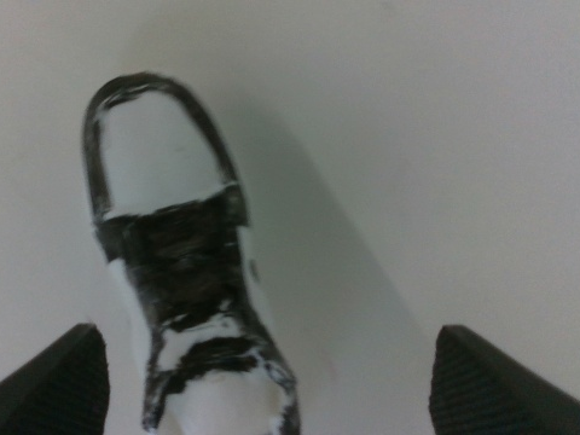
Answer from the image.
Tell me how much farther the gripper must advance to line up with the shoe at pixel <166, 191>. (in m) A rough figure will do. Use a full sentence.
Moving straight along its axis, the tool tip reaches the level of the shoe at pixel <166, 191> after 0.07 m.
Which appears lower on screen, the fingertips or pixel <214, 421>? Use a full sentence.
Pixel <214, 421> is lower in the image.
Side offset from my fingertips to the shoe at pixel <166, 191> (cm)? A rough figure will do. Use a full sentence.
The lateral offset of the shoe at pixel <166, 191> from the gripper fingertips is 3 cm left.
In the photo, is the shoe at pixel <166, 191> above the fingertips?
Yes.
